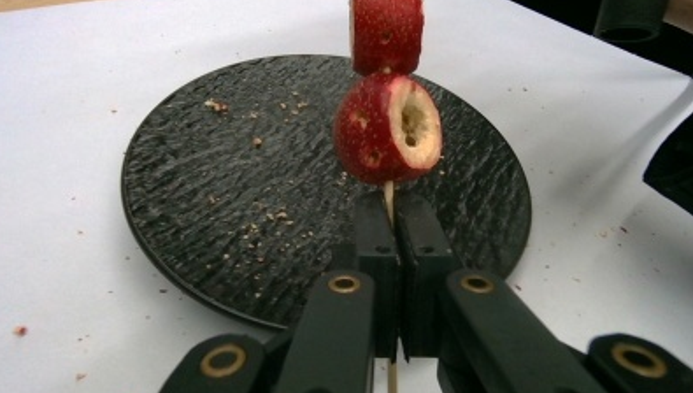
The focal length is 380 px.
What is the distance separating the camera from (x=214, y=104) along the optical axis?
0.752ft

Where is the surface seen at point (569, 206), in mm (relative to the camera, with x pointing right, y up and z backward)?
(137, -6, -231)

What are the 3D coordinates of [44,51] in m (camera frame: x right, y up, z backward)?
(-0.219, 0.105, -0.278)

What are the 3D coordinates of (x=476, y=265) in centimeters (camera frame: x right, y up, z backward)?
(5.8, -3.1, -16.9)

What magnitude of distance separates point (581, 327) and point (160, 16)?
0.387 m

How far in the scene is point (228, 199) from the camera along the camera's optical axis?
0.187 meters

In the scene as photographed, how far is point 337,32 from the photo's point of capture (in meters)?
0.358

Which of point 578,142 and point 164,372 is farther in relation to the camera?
point 578,142

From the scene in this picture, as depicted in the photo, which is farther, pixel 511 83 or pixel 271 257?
pixel 511 83

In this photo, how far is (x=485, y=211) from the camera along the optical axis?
197 mm

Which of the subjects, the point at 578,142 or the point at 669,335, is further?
the point at 578,142

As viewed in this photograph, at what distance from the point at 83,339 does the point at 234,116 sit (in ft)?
0.451

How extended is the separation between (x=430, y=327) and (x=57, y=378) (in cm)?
14.0

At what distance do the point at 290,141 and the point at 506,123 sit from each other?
16.7cm

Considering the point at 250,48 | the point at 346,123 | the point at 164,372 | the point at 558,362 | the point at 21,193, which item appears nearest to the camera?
the point at 558,362

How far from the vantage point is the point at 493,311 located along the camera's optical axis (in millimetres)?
62

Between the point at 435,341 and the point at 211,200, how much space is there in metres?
0.137

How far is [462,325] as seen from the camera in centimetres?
6.3

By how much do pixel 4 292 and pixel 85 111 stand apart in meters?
0.126

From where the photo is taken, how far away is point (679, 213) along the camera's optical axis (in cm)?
23.9

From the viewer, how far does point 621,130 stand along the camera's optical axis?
0.299 metres

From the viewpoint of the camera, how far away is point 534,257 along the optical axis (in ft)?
0.658

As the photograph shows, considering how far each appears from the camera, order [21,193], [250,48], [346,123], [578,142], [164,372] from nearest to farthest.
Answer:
[346,123] → [164,372] → [21,193] → [578,142] → [250,48]
